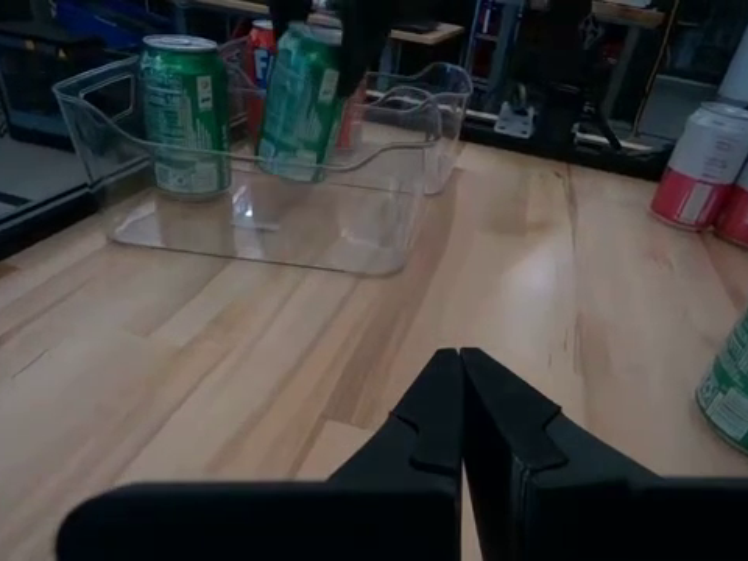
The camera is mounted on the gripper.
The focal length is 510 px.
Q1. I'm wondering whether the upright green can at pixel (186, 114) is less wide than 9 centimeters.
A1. yes

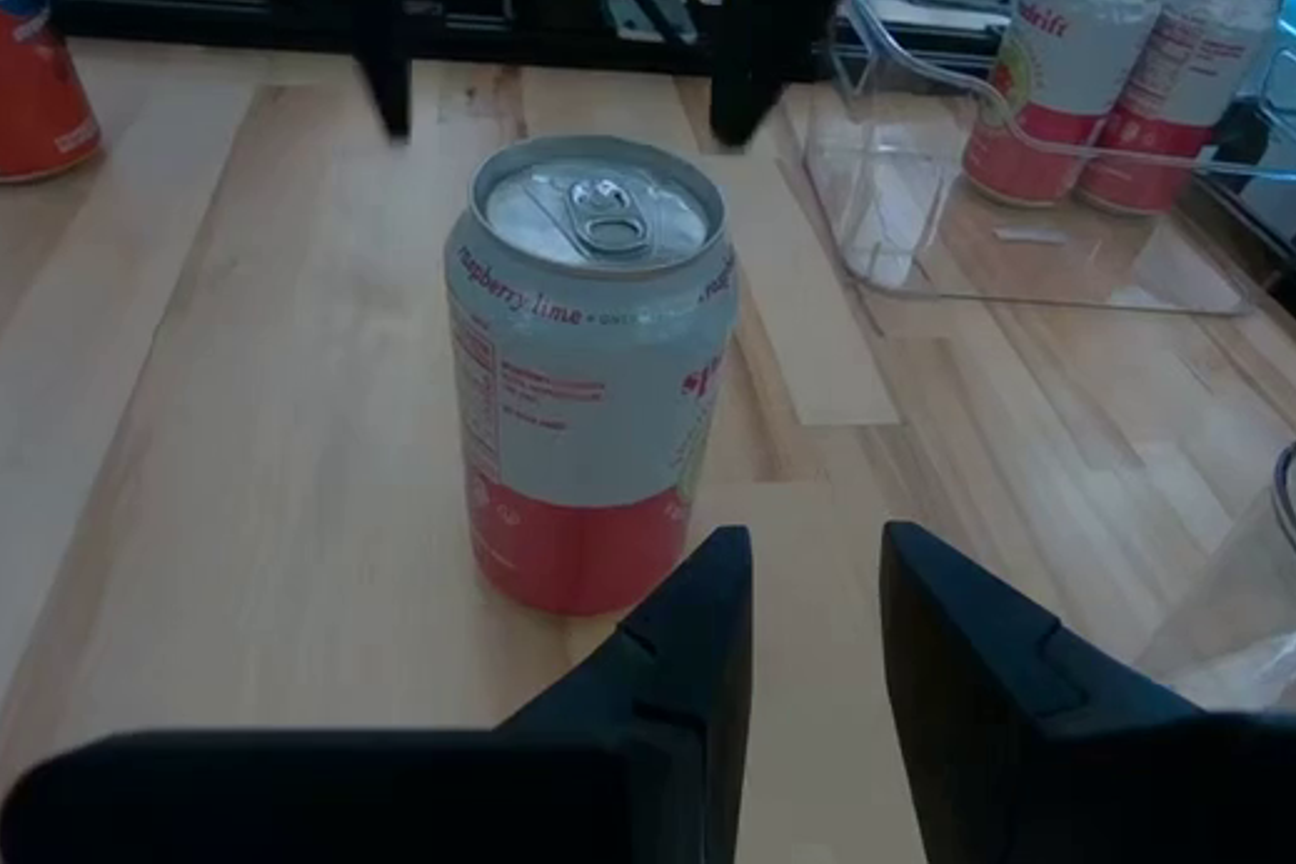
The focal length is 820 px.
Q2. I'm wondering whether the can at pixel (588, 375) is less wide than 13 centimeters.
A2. yes

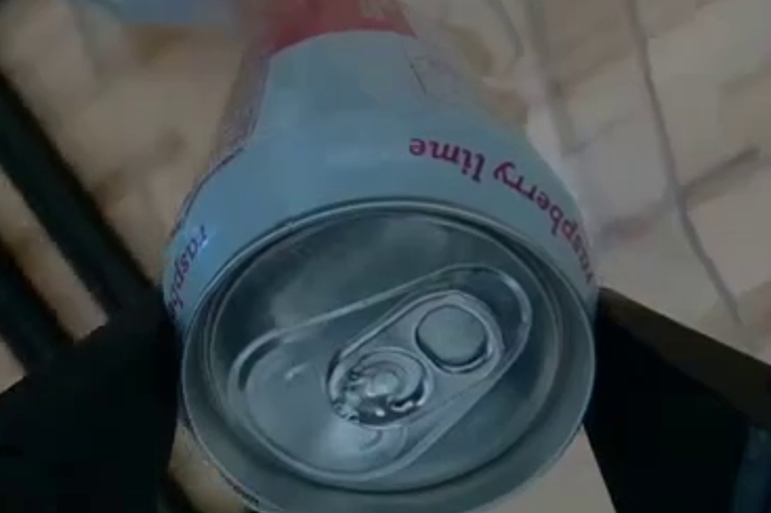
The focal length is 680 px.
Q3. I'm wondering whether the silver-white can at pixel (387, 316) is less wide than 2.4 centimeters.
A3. no

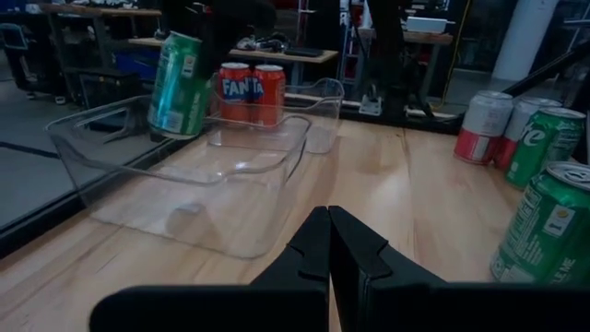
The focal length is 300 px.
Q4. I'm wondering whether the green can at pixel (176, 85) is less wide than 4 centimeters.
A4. no

